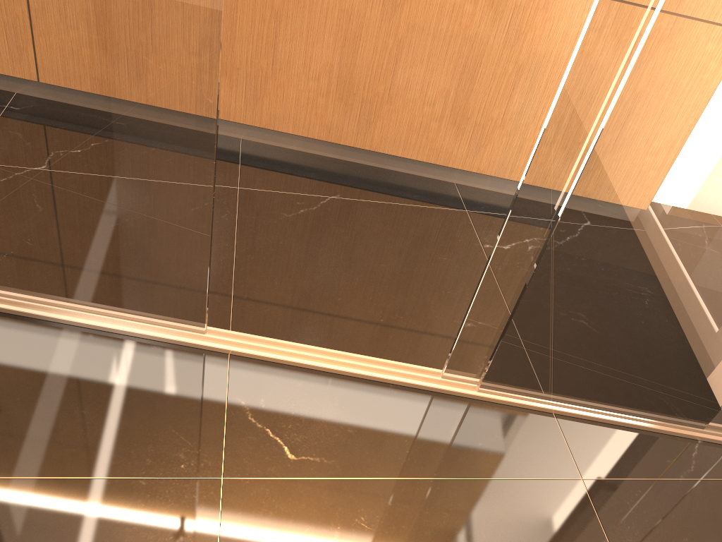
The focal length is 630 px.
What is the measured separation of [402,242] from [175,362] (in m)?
1.05

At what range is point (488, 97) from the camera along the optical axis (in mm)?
2631

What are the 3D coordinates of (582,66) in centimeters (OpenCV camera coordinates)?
(47, -43, 132)

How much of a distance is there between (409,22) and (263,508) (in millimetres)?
1867

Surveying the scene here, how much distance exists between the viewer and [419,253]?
8.09ft

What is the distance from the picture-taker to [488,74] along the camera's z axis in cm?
257

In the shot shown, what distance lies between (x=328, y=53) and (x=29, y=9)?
140 centimetres

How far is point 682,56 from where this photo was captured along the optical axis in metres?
1.27

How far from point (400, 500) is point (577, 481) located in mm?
534

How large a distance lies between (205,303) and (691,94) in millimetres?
1333

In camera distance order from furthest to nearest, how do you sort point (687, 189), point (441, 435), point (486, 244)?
1. point (486, 244)
2. point (441, 435)
3. point (687, 189)

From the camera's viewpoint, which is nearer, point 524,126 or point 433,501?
point 433,501

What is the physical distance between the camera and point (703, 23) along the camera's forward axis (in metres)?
1.23

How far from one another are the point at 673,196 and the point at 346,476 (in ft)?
3.49

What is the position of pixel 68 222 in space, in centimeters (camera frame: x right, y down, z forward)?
(-78, -13, 167)

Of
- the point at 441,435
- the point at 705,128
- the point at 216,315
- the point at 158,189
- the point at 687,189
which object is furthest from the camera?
the point at 216,315

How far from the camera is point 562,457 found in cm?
182

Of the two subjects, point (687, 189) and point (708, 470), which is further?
point (708, 470)

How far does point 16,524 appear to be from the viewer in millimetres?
1383

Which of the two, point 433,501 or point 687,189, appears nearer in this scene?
point 687,189

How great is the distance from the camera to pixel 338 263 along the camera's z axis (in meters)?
2.32

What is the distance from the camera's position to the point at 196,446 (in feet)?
5.31

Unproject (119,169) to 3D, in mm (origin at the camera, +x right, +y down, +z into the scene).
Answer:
(-601, -252, 1555)
